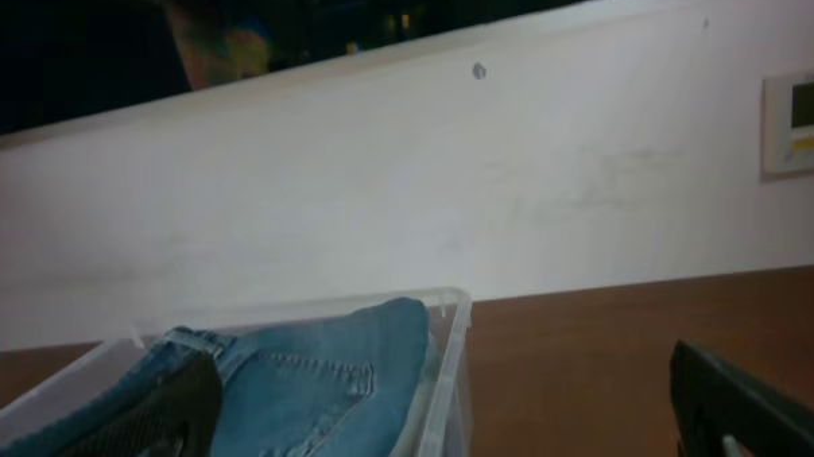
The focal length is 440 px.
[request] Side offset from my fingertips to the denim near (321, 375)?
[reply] 0.090 m to the left, roughly.
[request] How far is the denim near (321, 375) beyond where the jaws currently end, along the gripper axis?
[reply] 0.202 m ahead.
